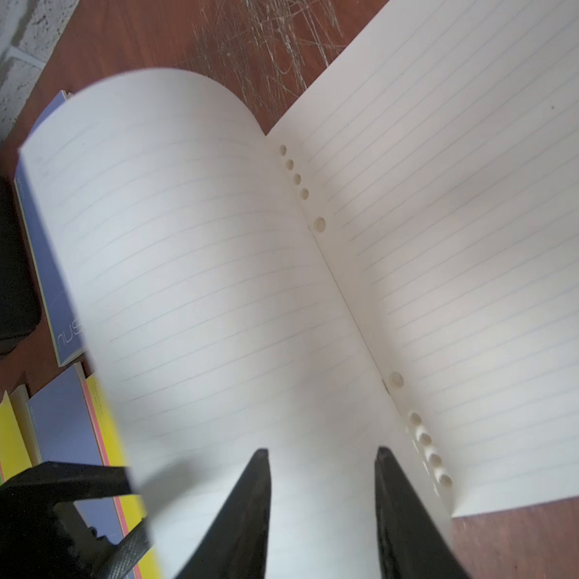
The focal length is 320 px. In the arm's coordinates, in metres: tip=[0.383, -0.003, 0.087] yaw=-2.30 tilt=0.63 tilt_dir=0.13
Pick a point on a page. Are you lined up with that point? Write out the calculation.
Page: at (561, 242)
Where the gripper would land if lowered straight down: (405, 386)
Offset right in the image ≈ 0.061 m
Offset up in the image ≈ 0.065 m
Image right, in the arm's axes = (cos(yaw), sin(yaw)) = (cos(-2.30), sin(-2.30)) = (-0.666, -0.746)
Image up, in the arm's axes = (-sin(yaw), cos(yaw)) = (0.746, -0.666)
Move = offset right × image right + offset up × image up = 0.061 × (-0.666, -0.746) + 0.065 × (0.746, -0.666) = (0.008, -0.089) m
Goal = tip + move = (0.383, -0.003) + (0.008, -0.089) = (0.391, -0.092) m
Length of the move = √(0.008² + (-0.089)²) = 0.089 m
Lined up (within 0.02 m)? 0.089 ≥ 0.02, so no
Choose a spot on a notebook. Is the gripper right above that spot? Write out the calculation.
Notebook: at (487, 272)
Where the gripper would land if lowered straight down: (405, 386)
Offset right in the image ≈ 0.036 m
Offset up in the image ≈ 0.053 m
Image right, in the arm's axes = (cos(yaw), sin(yaw)) = (cos(-2.30), sin(-2.30)) = (-0.666, -0.746)
Image up, in the arm's axes = (-sin(yaw), cos(yaw)) = (0.746, -0.666)
Move = offset right × image right + offset up × image up = 0.036 × (-0.666, -0.746) + 0.053 × (0.746, -0.666) = (0.016, -0.062) m
Goal = tip + move = (0.383, -0.003) + (0.016, -0.062) = (0.399, -0.065) m
Length of the move = √(0.016² + (-0.062)²) = 0.064 m
Lined up (within 0.02 m)? 0.064 ≥ 0.02, so no
